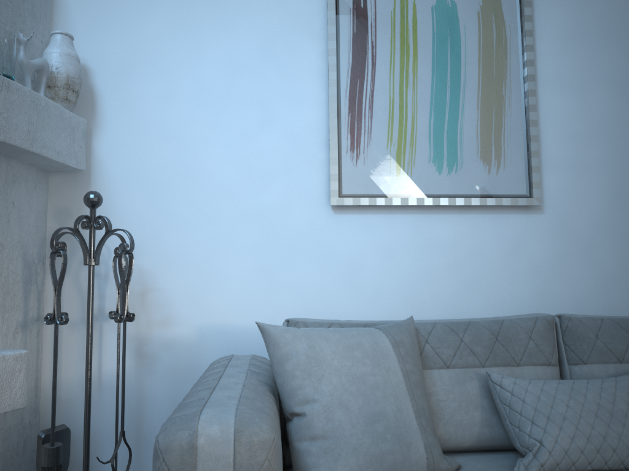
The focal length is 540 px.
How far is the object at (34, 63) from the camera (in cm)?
208.7
